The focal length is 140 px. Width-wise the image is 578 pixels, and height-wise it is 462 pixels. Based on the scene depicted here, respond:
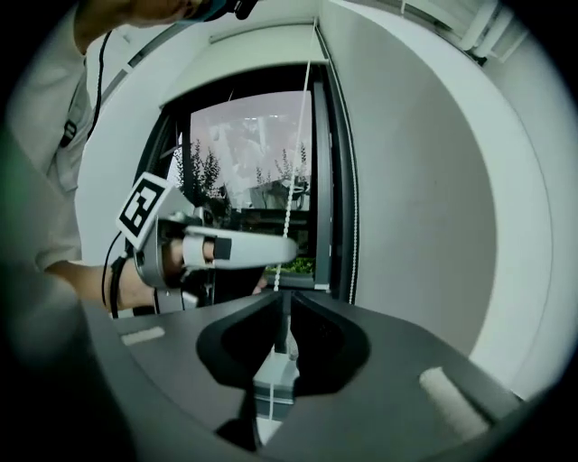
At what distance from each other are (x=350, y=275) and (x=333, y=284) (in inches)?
2.03

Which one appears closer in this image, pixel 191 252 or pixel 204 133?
pixel 191 252

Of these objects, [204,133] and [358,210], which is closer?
[358,210]

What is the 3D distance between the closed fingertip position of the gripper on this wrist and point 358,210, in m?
0.22

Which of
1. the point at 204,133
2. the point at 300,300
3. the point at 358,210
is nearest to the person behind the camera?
the point at 300,300

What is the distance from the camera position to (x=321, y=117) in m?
0.31

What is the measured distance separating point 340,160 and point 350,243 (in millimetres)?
180

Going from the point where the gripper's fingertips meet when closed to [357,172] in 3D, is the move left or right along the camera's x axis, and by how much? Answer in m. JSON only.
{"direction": "right", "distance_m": 0.145}

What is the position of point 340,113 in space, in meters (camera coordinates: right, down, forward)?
(0.122, -0.284, 0.271)

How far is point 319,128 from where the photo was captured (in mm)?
312

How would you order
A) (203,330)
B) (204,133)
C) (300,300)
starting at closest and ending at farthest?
(203,330) < (300,300) < (204,133)

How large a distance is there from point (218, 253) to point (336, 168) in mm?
299

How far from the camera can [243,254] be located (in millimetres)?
108

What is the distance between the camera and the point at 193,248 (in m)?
0.10

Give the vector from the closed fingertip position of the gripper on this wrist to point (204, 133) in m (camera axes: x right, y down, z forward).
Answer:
(-0.413, -0.507, 0.415)

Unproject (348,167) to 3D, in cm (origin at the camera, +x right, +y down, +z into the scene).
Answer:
(12.1, -12.6, 26.2)

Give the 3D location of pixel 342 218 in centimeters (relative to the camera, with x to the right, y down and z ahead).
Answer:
(10.4, -1.7, 26.4)

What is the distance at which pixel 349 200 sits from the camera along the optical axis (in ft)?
0.85

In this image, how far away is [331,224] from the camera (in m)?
0.29

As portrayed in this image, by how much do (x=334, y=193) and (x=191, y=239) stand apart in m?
0.29

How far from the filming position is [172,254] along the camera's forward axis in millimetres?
101

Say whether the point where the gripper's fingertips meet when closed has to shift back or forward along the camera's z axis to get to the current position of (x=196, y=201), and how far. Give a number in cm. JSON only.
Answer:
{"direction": "forward", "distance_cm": 48.4}

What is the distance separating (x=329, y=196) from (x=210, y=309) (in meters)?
0.29

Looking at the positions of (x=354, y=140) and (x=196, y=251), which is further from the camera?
(x=354, y=140)

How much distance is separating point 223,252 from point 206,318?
0.181 feet

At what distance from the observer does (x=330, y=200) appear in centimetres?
29.7

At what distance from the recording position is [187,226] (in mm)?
106
